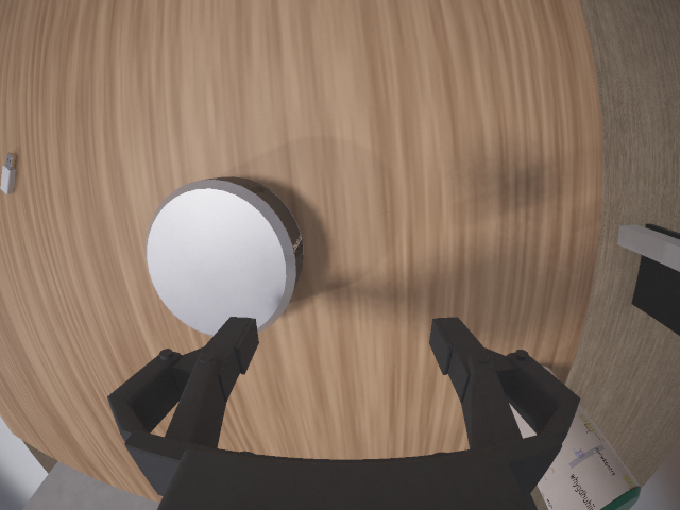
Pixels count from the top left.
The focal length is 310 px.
> How far is the plug located at (9, 174) located from the can located at (224, 253)?
~247 millimeters
> Checking: how far is the plug located at (9, 174) from my camera right now?
~150 millimeters
> What's the spatial distance between the point at (387, 404) and the point at (307, 224)?
~141 millimeters
> Estimate how far from the lens the point at (162, 147) is.
~157 millimeters
> Along the viewing direction, how far away is the point at (641, 298)?
~1087 millimeters
